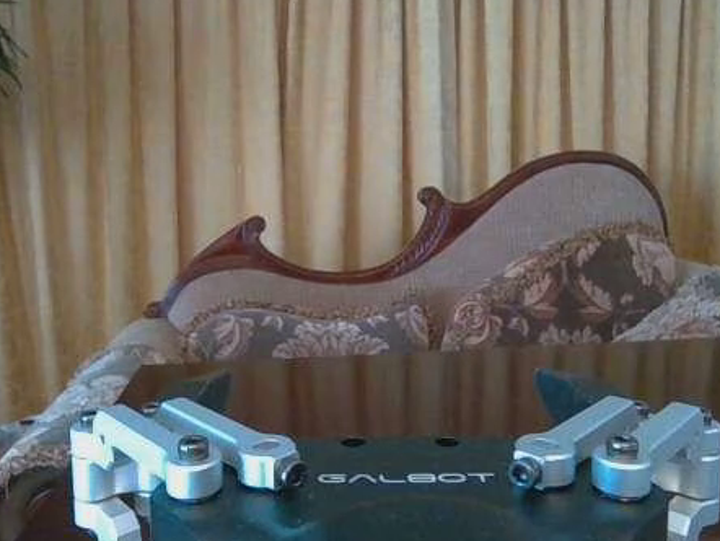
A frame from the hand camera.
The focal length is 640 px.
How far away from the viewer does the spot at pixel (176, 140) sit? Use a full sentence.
The distance from the camera to the spot at pixel (176, 140) is 2.42 m.
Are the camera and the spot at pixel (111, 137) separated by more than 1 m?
Yes
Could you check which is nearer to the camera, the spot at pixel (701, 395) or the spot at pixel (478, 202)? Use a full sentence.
Between the spot at pixel (478, 202) and the spot at pixel (701, 395), the nearer to the camera turns out to be the spot at pixel (701, 395).
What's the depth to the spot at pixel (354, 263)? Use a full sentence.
From the lens, the spot at pixel (354, 263) is about 2.59 m away.
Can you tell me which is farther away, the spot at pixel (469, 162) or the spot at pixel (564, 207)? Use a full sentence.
Of the spot at pixel (469, 162) and the spot at pixel (564, 207), the camera is farther from the spot at pixel (469, 162).
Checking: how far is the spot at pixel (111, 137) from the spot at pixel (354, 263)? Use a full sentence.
A string stretched from the spot at pixel (111, 137) to the spot at pixel (354, 263) would measure 1.05 m.
